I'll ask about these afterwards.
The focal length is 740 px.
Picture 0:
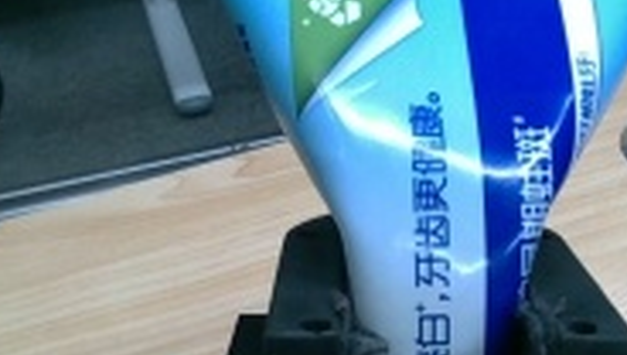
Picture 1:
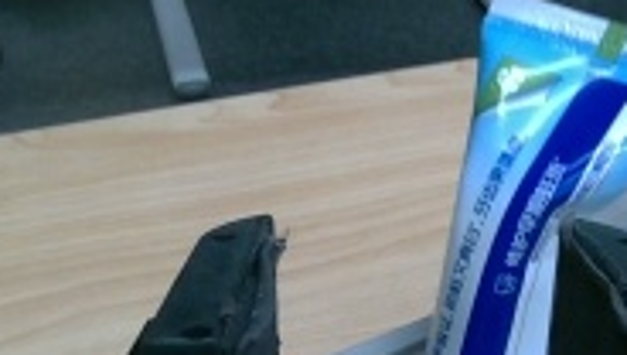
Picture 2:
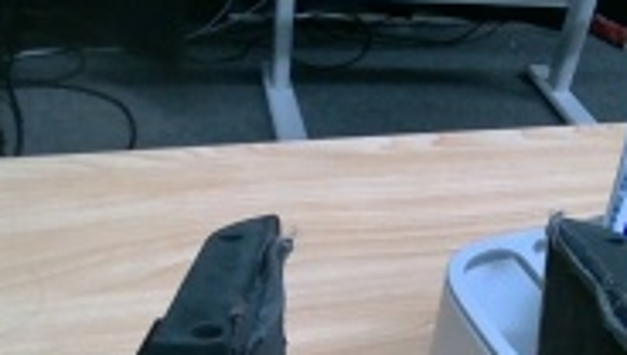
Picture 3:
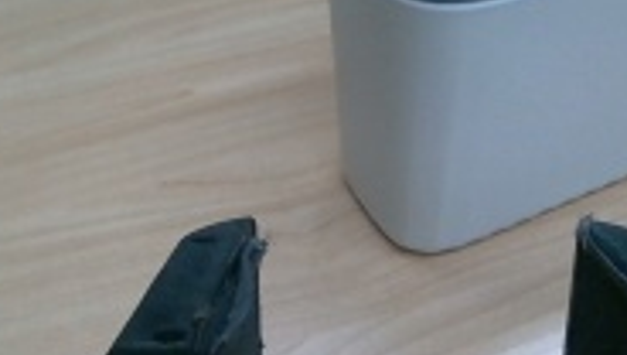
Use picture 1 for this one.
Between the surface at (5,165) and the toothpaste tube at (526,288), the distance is 29.2 centimetres.
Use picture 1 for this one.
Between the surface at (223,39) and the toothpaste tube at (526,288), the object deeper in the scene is the surface at (223,39).
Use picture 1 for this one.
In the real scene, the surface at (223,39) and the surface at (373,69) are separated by 31.4 centimetres, point to point.
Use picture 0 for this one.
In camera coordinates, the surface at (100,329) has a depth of 32.2 centimetres.
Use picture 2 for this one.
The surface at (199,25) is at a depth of 201.2 centimetres.
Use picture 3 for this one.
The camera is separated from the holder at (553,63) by 22.9 centimetres.
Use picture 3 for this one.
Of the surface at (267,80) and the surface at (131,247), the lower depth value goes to the surface at (131,247).
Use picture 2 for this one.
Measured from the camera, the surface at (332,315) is 38.8 centimetres away.
